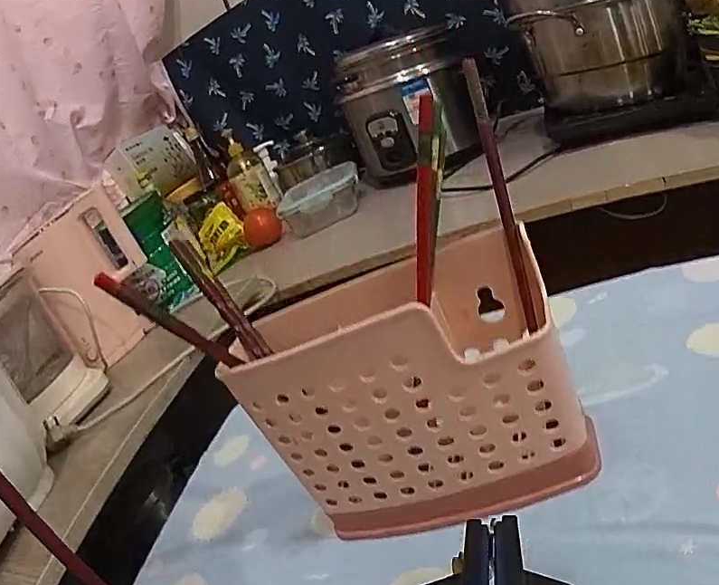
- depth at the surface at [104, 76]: 1.123 meters
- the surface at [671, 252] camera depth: 0.722 meters
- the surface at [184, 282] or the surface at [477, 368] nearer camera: the surface at [477, 368]
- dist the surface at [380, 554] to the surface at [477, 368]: 0.147 meters
